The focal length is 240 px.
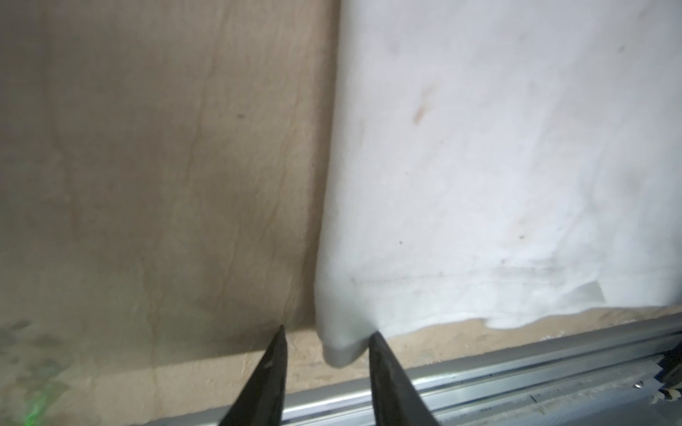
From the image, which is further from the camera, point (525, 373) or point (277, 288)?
point (525, 373)

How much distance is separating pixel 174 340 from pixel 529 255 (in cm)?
13.2

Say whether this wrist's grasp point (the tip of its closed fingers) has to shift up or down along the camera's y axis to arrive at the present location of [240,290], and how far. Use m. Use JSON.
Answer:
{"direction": "up", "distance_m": 0.023}

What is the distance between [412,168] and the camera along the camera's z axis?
0.067m

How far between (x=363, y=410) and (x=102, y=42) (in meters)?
0.186

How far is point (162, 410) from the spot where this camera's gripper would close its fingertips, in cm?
7.7

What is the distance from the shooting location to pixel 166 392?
9.8 centimetres

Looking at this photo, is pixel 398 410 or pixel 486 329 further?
pixel 486 329

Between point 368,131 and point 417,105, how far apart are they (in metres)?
0.013

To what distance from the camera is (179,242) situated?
2.76 inches

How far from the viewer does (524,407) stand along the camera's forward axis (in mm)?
200

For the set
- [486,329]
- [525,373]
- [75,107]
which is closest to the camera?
[75,107]

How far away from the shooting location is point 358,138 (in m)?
0.063

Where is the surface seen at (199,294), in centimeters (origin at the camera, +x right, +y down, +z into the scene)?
(-4.3, 2.8, 8.0)

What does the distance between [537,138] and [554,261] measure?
2.06 inches

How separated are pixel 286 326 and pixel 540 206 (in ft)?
0.324

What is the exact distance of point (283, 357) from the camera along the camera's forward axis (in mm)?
77

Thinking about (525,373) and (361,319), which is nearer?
(361,319)

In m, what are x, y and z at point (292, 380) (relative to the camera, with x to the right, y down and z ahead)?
(-0.017, 0.077, 0.113)

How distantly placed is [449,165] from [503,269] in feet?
0.168

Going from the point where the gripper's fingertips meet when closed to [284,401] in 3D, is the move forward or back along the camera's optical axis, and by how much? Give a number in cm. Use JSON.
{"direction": "back", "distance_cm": 2.7}

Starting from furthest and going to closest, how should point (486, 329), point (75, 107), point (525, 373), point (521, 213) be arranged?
1. point (525, 373)
2. point (486, 329)
3. point (521, 213)
4. point (75, 107)

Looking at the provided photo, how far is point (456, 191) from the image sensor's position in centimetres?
7.1

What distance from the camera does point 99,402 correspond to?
0.301 feet

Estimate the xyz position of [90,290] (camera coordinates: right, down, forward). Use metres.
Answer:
(-0.071, 0.024, 0.071)

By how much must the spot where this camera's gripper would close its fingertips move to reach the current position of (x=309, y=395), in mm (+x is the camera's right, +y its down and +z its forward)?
(-9, 41, 30)

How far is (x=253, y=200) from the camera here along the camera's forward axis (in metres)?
0.069
